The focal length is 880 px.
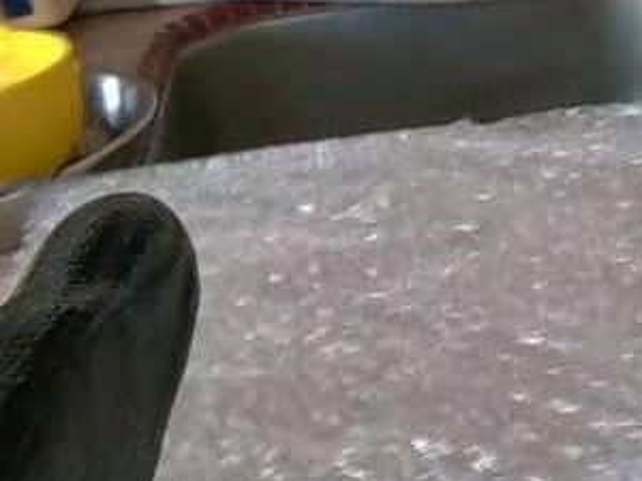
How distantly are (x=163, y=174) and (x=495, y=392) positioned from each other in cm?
15.9

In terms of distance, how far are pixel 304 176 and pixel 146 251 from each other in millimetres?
211

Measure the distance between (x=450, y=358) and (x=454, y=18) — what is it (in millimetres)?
432

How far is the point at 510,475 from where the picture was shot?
186 mm

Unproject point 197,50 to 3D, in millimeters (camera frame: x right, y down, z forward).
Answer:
(-78, -123, 572)

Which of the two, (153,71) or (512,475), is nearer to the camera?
(512,475)

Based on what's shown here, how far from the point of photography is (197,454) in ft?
0.67

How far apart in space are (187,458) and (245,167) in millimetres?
132

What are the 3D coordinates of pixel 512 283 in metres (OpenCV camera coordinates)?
(0.053, 0.012, 0.237)

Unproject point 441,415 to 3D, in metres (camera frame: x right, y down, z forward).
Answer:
(0.028, 0.041, 0.202)

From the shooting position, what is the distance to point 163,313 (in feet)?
0.30

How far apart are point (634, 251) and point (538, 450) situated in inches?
3.04

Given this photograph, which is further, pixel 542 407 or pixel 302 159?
pixel 302 159

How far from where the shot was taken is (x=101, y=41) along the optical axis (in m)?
0.56

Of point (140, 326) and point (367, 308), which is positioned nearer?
point (140, 326)

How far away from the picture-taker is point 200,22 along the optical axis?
0.59 metres

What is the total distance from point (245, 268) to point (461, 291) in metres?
0.07

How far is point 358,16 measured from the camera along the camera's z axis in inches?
23.58

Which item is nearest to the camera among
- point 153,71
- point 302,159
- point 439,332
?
point 439,332

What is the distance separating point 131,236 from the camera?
9.2cm

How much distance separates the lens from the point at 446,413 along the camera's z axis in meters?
0.20

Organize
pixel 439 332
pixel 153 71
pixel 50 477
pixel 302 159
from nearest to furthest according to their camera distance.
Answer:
pixel 50 477 < pixel 439 332 < pixel 302 159 < pixel 153 71

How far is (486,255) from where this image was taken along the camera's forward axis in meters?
0.25
